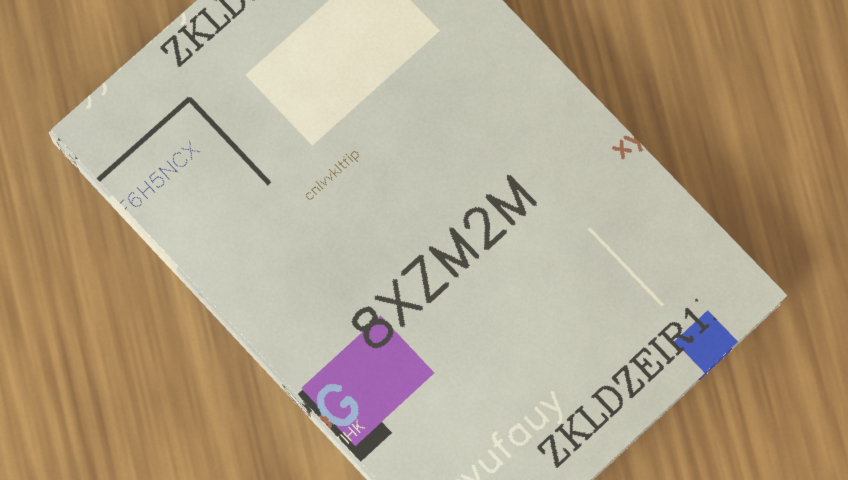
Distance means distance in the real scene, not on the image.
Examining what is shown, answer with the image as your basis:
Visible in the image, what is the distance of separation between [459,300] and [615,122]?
0.069 meters

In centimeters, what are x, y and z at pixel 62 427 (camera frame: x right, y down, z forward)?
(-10.4, 5.4, 89.5)

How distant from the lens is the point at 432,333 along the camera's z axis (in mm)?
886

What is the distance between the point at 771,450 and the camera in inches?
35.29

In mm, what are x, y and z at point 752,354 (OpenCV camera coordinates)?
(95, 33, 902)

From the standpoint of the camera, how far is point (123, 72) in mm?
900

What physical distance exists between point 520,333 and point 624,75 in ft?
0.285

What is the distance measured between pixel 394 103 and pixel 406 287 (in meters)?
0.054

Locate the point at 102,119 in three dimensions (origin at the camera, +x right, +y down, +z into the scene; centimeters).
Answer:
(-9.3, -3.5, 89.7)

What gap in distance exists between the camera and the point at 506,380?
0.884 meters

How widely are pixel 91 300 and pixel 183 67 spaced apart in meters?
0.072

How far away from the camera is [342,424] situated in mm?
881

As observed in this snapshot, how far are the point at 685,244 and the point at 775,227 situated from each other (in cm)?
3.3

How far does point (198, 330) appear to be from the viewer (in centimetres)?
90.1

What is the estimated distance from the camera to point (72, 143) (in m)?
0.895

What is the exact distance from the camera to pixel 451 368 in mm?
884

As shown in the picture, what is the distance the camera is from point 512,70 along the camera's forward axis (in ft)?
2.957

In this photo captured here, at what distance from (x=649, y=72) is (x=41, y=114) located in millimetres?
179
